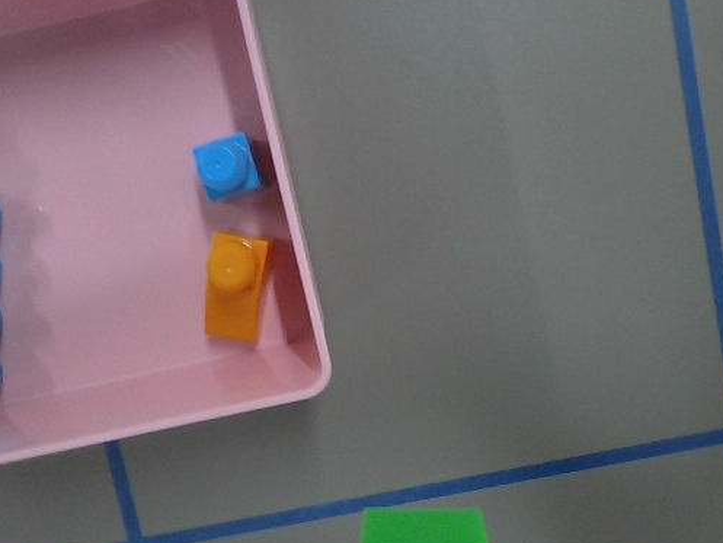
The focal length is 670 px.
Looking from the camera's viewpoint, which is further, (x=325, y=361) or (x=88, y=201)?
(x=88, y=201)

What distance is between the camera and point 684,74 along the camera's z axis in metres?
0.405

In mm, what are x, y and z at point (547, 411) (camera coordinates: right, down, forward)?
(118, 88, 426)

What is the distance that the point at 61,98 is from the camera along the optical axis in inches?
16.25

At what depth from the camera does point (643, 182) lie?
0.412 meters

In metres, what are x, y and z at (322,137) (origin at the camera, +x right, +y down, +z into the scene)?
(-0.024, -0.083, 0.413)

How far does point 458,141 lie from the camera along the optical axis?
0.412m

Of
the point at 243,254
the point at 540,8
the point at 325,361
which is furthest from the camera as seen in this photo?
the point at 540,8

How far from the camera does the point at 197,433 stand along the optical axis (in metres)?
0.431

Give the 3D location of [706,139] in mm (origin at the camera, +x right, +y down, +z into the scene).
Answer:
(212, -81, 409)

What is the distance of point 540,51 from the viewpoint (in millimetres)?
406

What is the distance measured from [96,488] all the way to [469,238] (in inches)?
11.27

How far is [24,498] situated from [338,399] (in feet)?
0.698

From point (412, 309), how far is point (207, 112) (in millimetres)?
175

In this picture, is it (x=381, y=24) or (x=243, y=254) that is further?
(x=381, y=24)

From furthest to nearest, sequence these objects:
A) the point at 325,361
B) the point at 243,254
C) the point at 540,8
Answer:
the point at 540,8, the point at 243,254, the point at 325,361

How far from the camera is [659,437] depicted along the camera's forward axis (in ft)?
1.399

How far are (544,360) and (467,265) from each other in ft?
0.254

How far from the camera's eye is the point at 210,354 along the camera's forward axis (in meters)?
0.426

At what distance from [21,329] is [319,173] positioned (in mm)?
212

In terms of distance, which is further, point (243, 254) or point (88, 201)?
point (88, 201)

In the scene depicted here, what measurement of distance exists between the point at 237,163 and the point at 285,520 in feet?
0.759

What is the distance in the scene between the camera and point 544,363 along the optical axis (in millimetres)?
423
